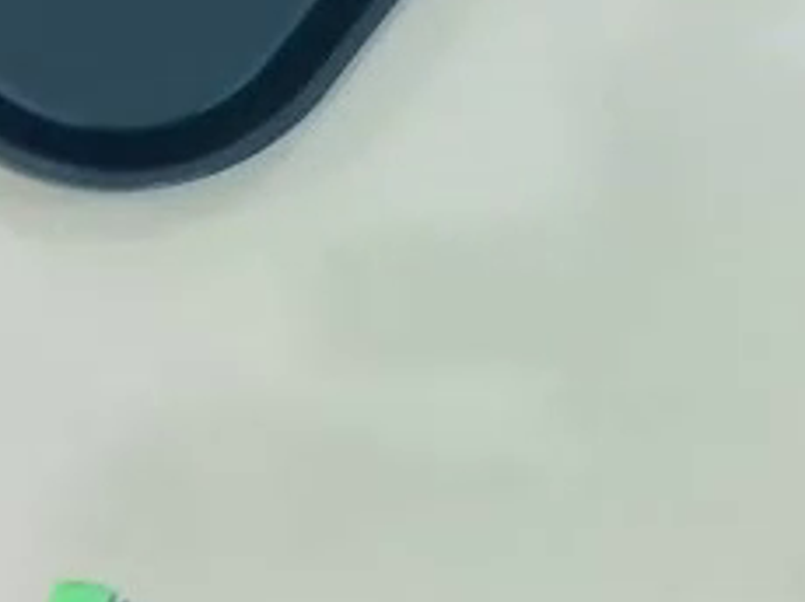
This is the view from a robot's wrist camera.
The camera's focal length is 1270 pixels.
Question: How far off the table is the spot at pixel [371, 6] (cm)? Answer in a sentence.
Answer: It's 1.7 cm up.

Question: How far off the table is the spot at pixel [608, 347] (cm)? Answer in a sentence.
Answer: Its height is 0.0 cm.

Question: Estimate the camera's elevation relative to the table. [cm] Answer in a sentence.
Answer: The camera is at 30.9 cm.

